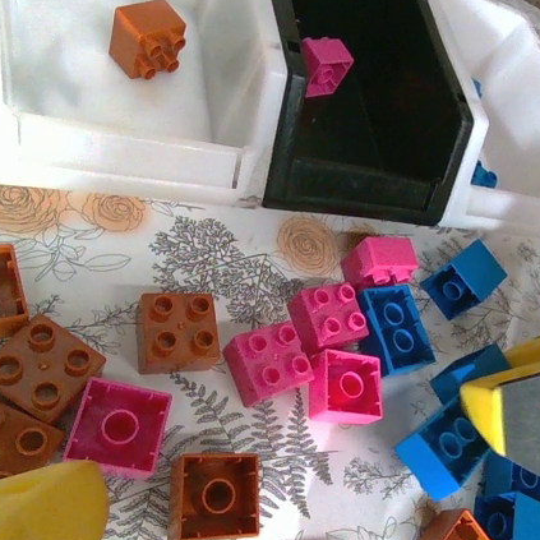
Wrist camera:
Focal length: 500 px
Q1. Is the pink brick located at (121,419)'s width bigger than 0.014 metres?
A1. Yep.

Q2. Please compute the straight-line distance between the orange-brown brick located at (147,44) and the pink brick located at (121,419).
A2. 0.195 metres.

Q3. For this image, determine the depth of the orange-brown brick located at (147,44).
A3. 0.261 metres.

